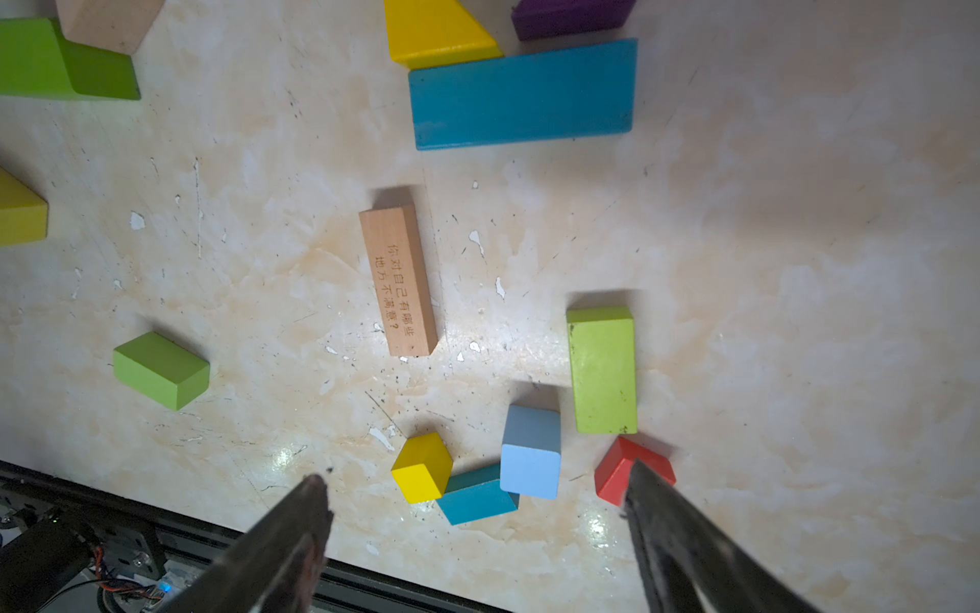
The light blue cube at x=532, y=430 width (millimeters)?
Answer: about 30 millimeters
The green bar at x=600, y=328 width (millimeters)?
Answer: about 30 millimeters
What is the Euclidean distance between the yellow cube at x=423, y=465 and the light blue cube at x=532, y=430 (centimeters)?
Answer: about 6.7 centimeters
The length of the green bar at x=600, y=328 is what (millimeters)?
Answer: about 62 millimeters
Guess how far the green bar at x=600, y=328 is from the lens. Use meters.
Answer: about 0.162 meters
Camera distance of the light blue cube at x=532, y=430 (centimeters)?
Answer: about 18.6 centimeters
